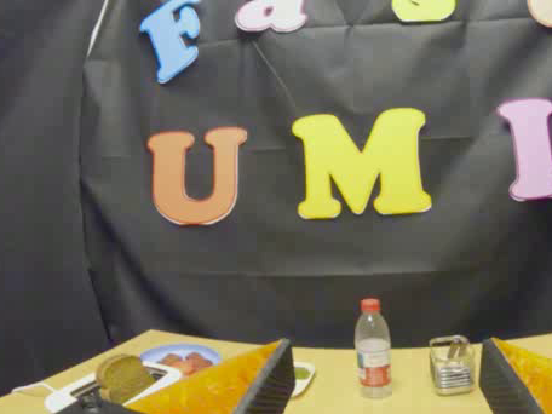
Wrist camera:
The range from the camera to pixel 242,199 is 111.5 cm.
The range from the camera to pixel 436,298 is 95.3 cm.
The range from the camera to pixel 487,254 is 90.7 cm.
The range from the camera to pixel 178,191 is 116.1 cm.
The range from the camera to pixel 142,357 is 83.7 cm.
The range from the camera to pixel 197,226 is 114.1 cm.
